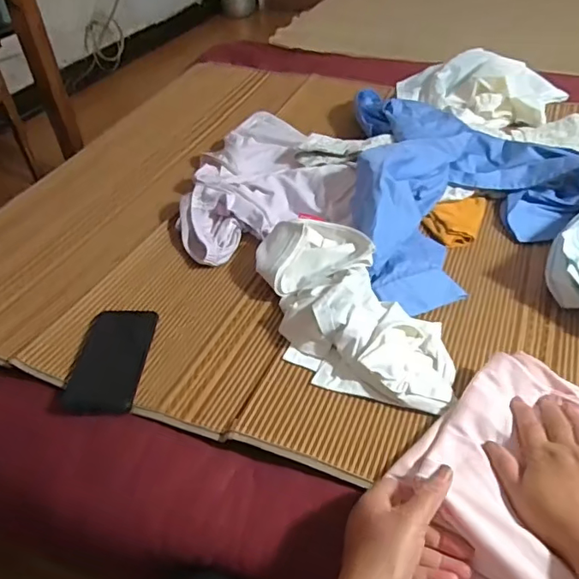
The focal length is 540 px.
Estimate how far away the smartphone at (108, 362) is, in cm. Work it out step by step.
Edge pixels: (124, 310), (91, 414)
True size across the view ≈ 13.2 cm
Size in pixels = √((124 − 91)² + (414 − 310)²) = 109 px
Distance from the camera = focal length × true size ÷ size in pixels = 540 × 13.2 ÷ 109 = 65.4 cm
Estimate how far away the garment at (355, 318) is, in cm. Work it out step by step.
Edge pixels: (278, 223), (438, 415)
True size across the view ≈ 30.7 cm
Size in pixels = √((438 − 278)² + (415 − 223)²) = 250 px
Distance from the camera = focal length × true size ÷ size in pixels = 540 × 30.7 ÷ 250 = 66.3 cm
